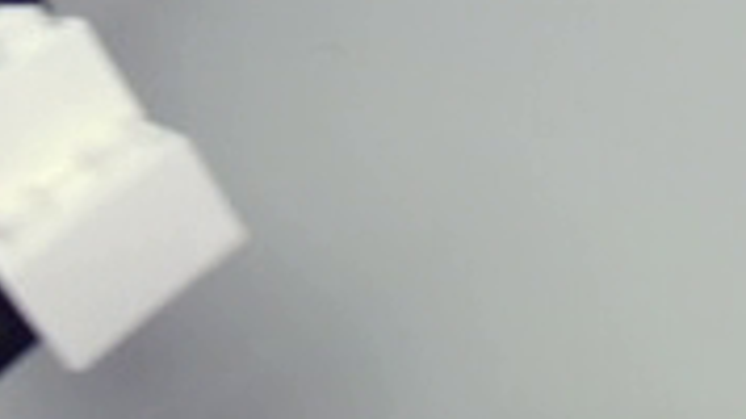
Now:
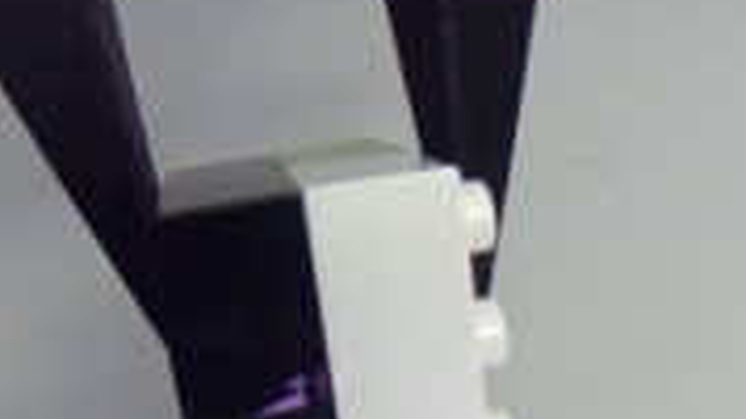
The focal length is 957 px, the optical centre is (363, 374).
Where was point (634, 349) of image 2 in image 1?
[397, 210]
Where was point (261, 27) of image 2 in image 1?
hidden
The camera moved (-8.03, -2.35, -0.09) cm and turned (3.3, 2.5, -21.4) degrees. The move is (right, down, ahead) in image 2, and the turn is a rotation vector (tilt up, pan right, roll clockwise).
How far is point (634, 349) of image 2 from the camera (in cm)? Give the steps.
Match in image 1: (397, 210)
Lens distortion: too large to triangulate
Estimated depth: about 32.4 cm
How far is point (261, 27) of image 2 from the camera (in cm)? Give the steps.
Match in image 1: hidden, so can't triangulate
Estimated depth: about 47.5 cm
